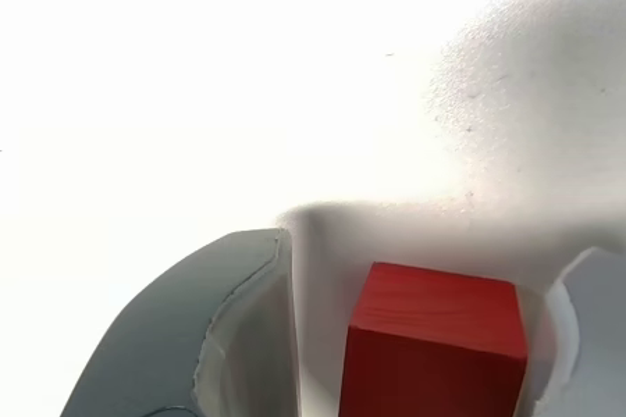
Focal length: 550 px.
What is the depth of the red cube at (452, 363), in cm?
12.0
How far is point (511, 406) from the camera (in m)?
0.119
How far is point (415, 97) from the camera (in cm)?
13.6
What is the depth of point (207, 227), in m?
0.170
